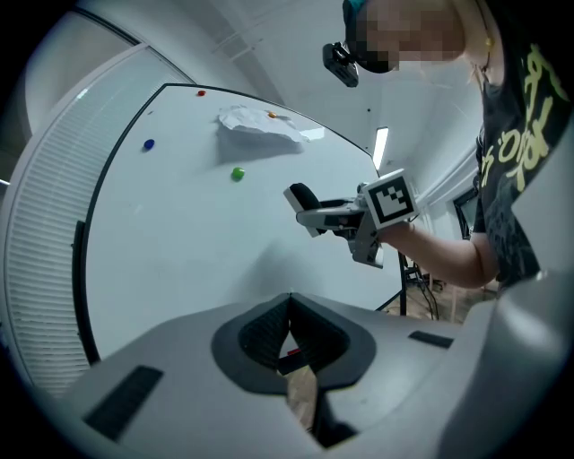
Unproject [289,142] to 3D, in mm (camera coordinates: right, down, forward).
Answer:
(7, -305, 420)

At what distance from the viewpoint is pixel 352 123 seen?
6.715ft

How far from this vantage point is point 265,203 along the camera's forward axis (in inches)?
12.75

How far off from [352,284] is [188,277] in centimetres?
43.4

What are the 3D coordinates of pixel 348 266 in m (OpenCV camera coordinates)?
(0.191, 0.111, 0.396)

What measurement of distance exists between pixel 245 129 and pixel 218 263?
12.92 inches

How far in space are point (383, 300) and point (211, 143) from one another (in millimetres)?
784

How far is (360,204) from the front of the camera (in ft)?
0.658

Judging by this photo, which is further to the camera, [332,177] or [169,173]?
[332,177]

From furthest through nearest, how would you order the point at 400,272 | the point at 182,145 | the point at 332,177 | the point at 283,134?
the point at 400,272 → the point at 332,177 → the point at 283,134 → the point at 182,145

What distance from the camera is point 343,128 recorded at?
2.193 m

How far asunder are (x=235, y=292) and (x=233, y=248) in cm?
8.8

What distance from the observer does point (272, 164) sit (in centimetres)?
36.3

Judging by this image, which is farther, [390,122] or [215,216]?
[390,122]

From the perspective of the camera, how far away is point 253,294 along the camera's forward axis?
0.844 ft

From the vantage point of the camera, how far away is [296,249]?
12.97 inches

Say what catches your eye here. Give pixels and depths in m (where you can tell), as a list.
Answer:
- crumpled white sheet [261,125]: 0.331 m
- red magnet [199,92]

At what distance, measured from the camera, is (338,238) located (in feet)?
1.331
